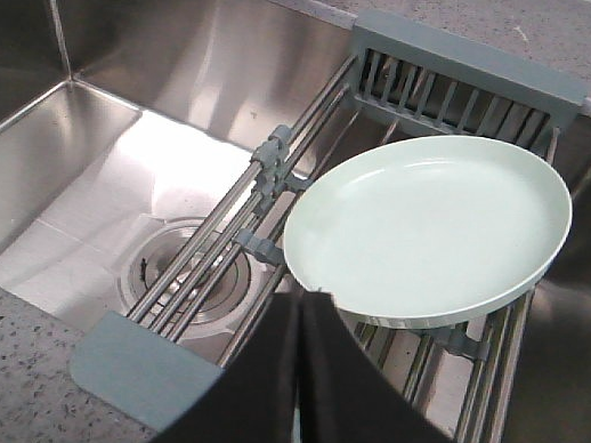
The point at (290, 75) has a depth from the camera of 0.55 metres.
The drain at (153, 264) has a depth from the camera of 0.54 metres.
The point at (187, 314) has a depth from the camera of 0.32 metres.
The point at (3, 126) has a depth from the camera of 0.62 metres.
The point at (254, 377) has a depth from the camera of 0.08 metres.
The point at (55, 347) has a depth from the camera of 0.25 metres.
